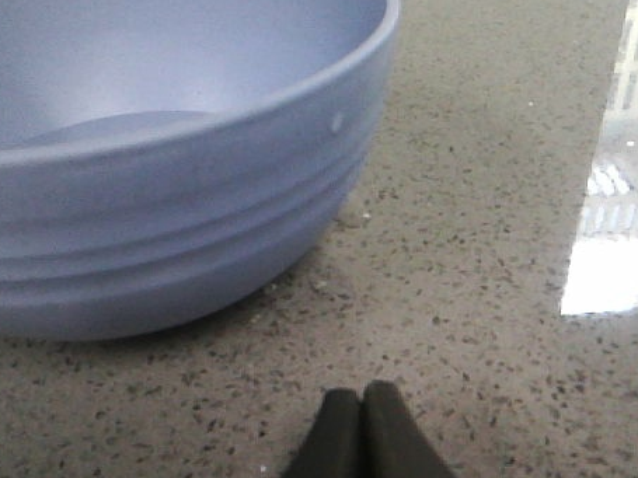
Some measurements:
1. Guess how far the light-blue bowl at <122, 139> is from the lens.
11.1 cm.
2. Which of the point at <223, 410> and the point at <45, 258> is at the greater distance from the camera?
The point at <223, 410>.
3. Which object lies further away from the lens, the point at <527, 140> or the point at <248, 447>?
The point at <527, 140>.
4. Tell me if the point at <463, 401> is beyond 30 cm from the camera. (yes/no)
No.
5. At what distance from the camera does the point at <466, 132> appear?
26.5 cm.
6. Compute the depth of the point at <258, 201> in camera coordinates.
13.6 cm.
